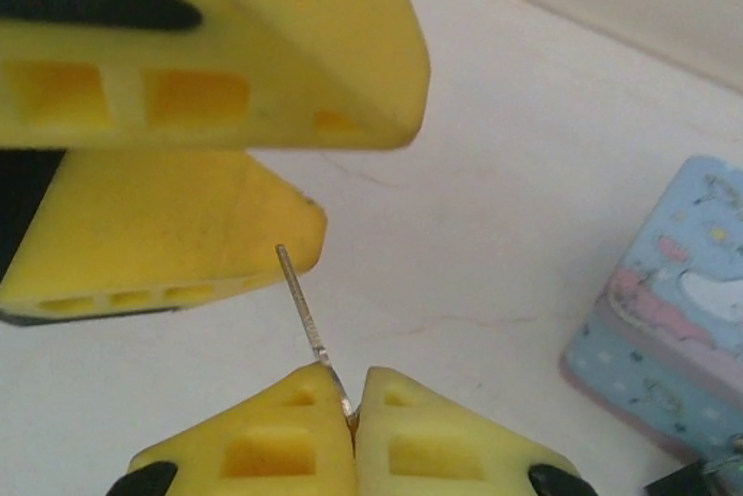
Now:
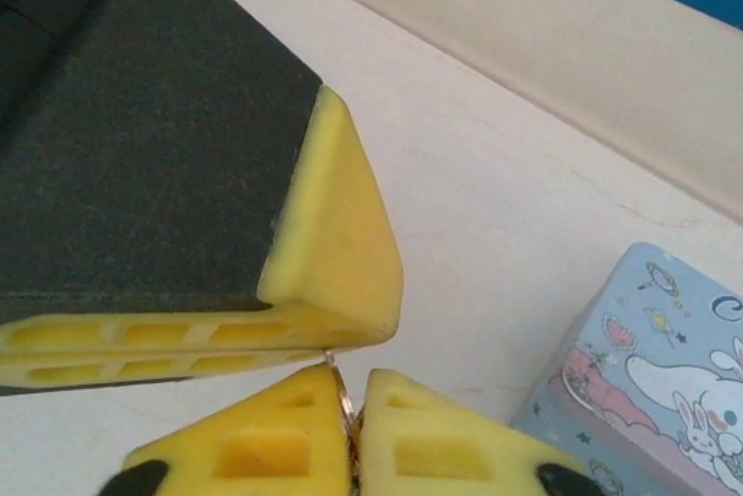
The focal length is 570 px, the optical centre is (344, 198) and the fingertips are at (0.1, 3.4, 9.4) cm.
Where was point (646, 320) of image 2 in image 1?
[704, 234]
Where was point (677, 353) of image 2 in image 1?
[738, 266]
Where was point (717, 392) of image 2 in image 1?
out of view
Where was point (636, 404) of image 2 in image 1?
[690, 318]
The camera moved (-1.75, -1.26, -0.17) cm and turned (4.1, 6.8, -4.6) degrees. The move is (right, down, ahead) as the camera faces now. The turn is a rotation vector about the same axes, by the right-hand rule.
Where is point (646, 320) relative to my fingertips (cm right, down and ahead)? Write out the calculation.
Same point in image 1: (704, 234)
Lens distortion: small
With the camera's turn undone = (704, 234) rotated by (-4.1, -6.8, 4.6) degrees = (613, 296)
Parallax in x = 613 − 646 = -33 px
Pixels from centre = 613 − 344 = 269 px
Depth = (focal length × move right − pixels from centre × move ahead) ÷ parallax = (570 × (-1.75) − 269 × (-0.17)) ÷ (-33) = (-997.5 − (-45.73)) ÷ (-33) = -951.77 ÷ (-33) = 28.8 cm
Right of the camera ≈ 15.5 cm
Down from the camera ≈ 6.2 cm
From the fingertips = (right, down, depth) − fingertips = (15.5, 6.2, 28.8) − (0.1, 3.4, 9.4) = (15.4, 2.8, 19.4) cm
Between the fingers? no
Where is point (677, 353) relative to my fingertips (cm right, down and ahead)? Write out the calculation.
Same point in image 1: (738, 266)
Lens distortion: small
With the camera's turn undone = (738, 266) rotated by (-4.1, -6.8, 4.6) degrees = (642, 329)
Parallax in x = 642 − 677 = -35 px
Pixels from centre = 642 − 344 = 298 px
Depth = (focal length × move right − pixels from centre × move ahead) ÷ parallax = (570 × (-1.75) − 298 × (-0.17)) ÷ (-35) = (-997.5 − (-50.66)) ÷ (-35) = -946.84 ÷ (-35) = 27.1 cm
Right of the camera ≈ 16.0 cm
Down from the camera ≈ 7.5 cm
From the fingertips = (right, down, depth) − fingertips = (16.0, 7.5, 27.1) − (0.1, 3.4, 9.4) = (15.9, 4.1, 17.7) cm
Between the fingers? no
